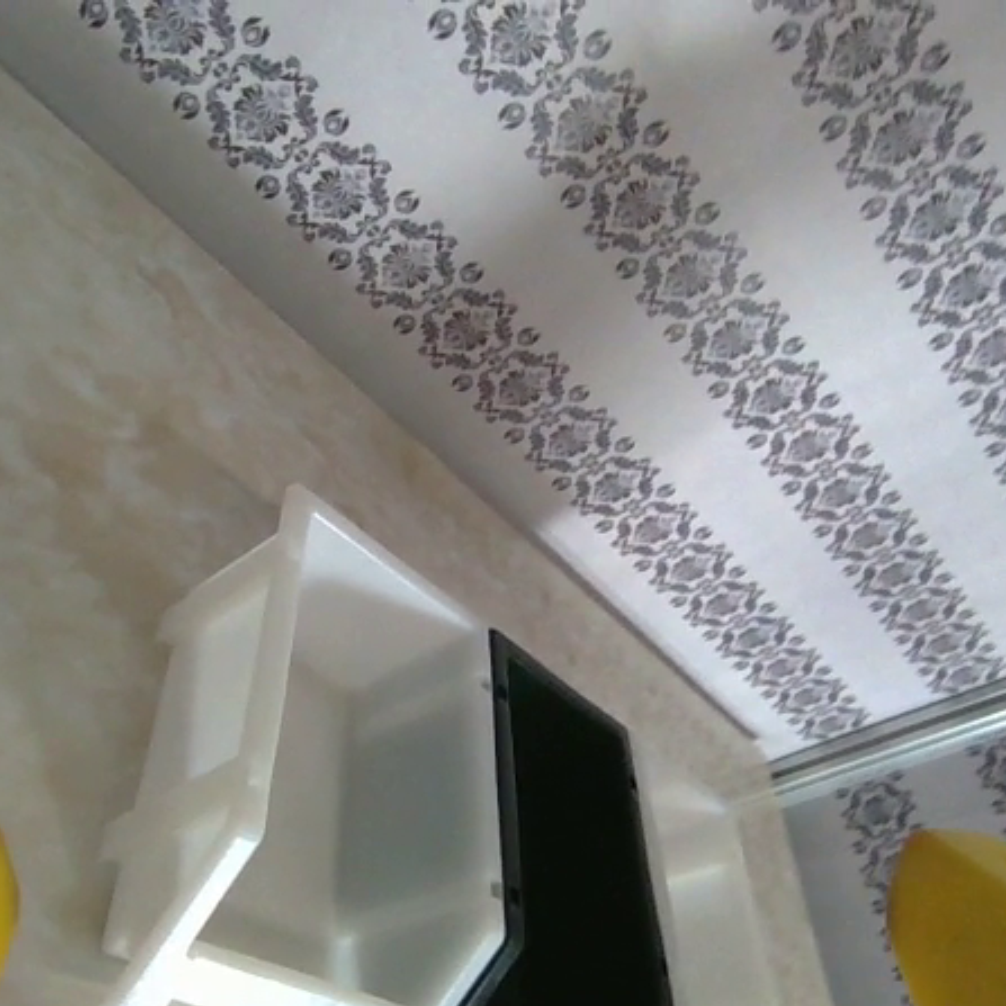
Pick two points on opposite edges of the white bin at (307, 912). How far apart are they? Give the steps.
Real size ≈ 13.3 cm
Edges: (152, 742), (497, 826)
Apparent size = √((497 - 152)² + (826 - 742)²) = 355 px
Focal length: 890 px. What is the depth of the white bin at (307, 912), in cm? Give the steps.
Depth = focal length · real size / apparent size = 890 · 13.3 / 355 = 33.3 cm
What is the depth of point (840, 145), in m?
0.493
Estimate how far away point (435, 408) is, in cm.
62.4
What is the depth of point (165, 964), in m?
0.245
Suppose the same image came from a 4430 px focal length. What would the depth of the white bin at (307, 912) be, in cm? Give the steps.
Depth = focal length · real size / apparent size = 4430 · 13.3 / 355 = 166.0 cm
